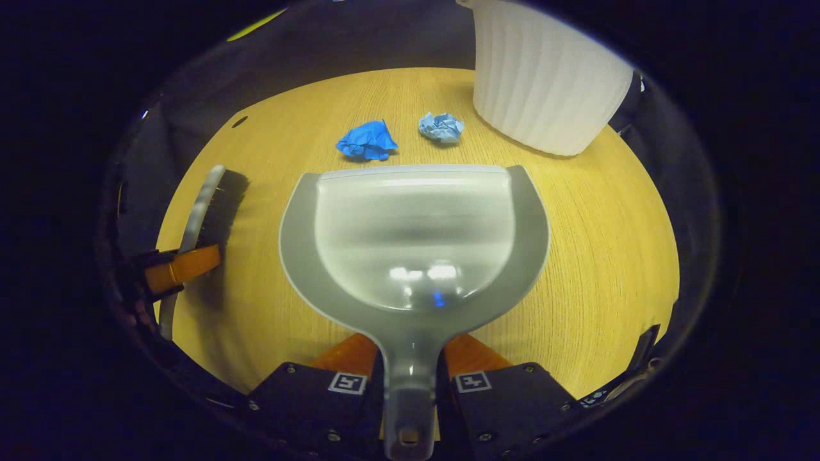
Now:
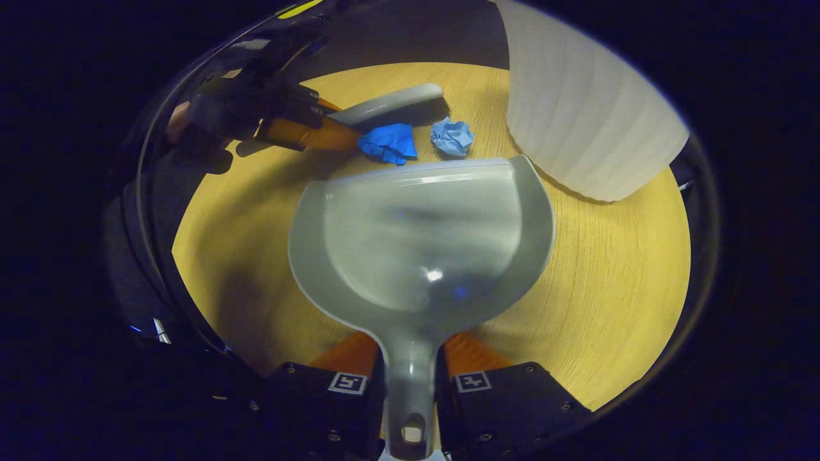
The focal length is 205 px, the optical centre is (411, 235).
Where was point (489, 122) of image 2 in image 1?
[460, 112]
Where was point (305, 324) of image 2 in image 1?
hidden
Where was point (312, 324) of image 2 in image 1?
hidden
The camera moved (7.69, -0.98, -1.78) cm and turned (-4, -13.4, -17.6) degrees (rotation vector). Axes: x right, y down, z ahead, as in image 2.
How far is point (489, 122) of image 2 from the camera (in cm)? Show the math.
Match in image 1: (460, 112)
Lens distortion: too large to triangulate
Estimated depth ≈ 20.7 cm
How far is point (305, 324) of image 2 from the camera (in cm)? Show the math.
Match in image 1: hidden, so can't triangulate
Estimated depth ≈ 16.6 cm
